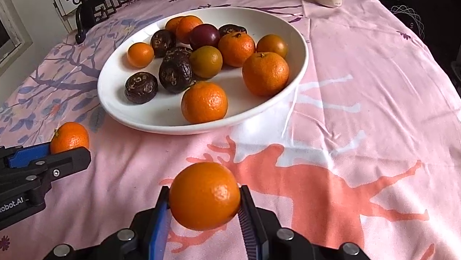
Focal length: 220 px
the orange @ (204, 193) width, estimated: 0.035 m
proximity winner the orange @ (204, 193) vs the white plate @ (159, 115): the orange
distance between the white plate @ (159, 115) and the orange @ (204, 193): 0.139 m
